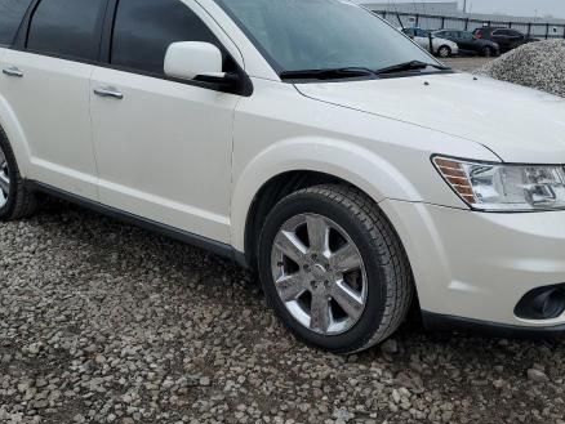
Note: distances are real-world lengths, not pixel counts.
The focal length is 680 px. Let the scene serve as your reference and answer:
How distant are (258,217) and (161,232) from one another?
2.38 feet

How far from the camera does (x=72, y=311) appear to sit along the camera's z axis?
3703 mm

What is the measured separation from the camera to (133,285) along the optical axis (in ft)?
13.2

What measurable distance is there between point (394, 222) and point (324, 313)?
61cm

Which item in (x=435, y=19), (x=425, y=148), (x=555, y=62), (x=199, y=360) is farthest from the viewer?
(x=435, y=19)

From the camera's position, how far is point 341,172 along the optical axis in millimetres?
2927

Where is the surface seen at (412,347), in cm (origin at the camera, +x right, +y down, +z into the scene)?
(63, 65, 330)

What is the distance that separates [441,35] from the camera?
34.7 m

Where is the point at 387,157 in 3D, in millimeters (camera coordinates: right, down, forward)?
(437, -226, 2805)

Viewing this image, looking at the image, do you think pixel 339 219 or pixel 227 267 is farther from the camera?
pixel 227 267

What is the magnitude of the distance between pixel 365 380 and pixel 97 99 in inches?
88.0

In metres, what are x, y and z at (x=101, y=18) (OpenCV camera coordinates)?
(-1.10, -1.18, 4.08)

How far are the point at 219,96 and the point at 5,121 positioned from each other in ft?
6.82

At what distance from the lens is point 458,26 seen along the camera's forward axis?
49690 mm

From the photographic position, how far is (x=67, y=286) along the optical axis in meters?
4.01

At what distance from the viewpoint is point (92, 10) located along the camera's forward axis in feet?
13.6

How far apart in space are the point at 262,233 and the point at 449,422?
1.18 m

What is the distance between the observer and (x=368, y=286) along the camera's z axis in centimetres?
293

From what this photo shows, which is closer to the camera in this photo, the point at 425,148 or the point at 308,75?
the point at 425,148

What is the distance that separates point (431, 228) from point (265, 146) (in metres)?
0.91

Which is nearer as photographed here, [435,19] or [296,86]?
[296,86]

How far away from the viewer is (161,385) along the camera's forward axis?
3.01 metres

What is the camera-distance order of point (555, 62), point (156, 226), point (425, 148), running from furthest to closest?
point (555, 62) > point (156, 226) > point (425, 148)
